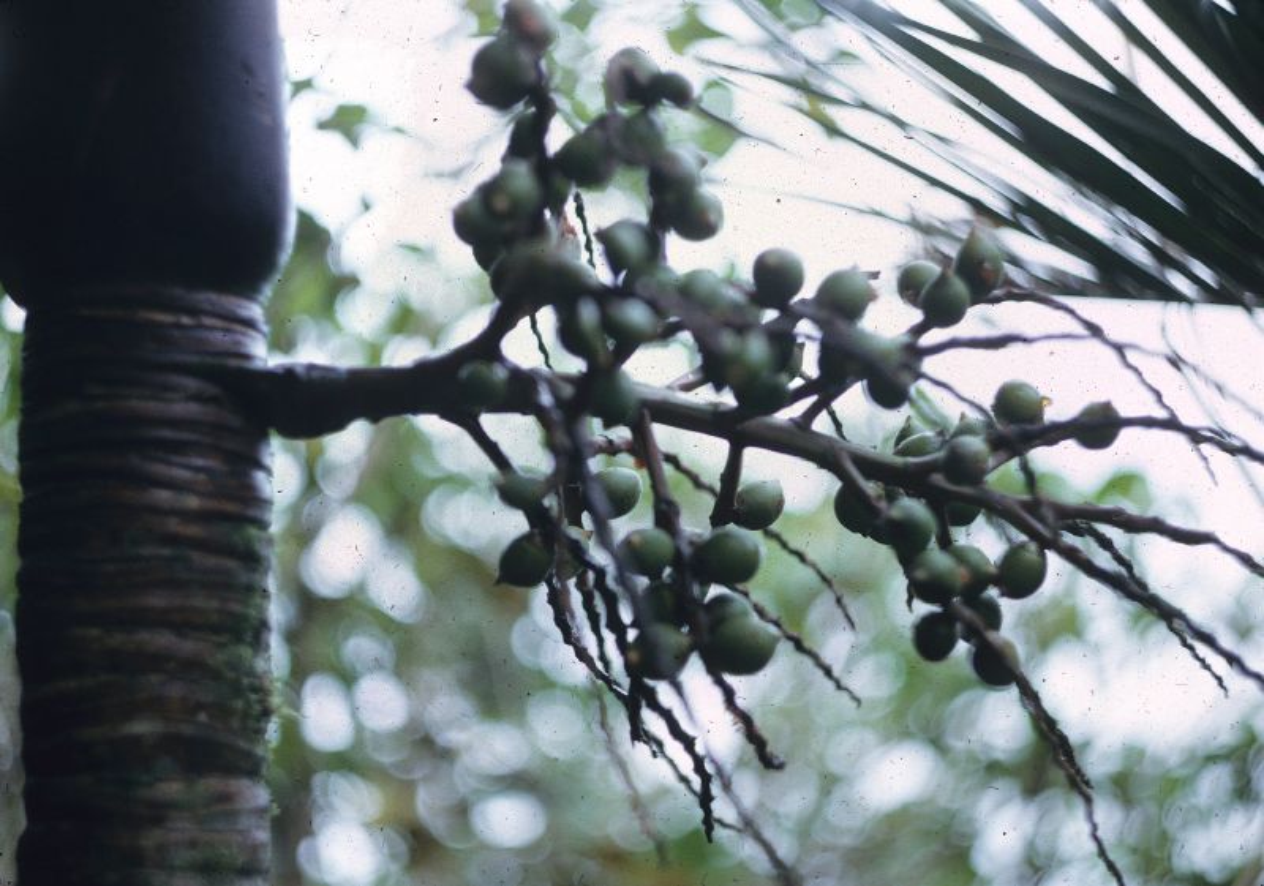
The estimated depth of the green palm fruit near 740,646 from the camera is 62 centimetres.
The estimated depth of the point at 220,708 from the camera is 66 centimetres.
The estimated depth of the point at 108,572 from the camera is 65 centimetres.
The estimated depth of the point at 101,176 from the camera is 68 centimetres.
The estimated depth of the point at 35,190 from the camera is 68 centimetres.
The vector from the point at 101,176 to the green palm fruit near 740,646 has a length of 24 centimetres.
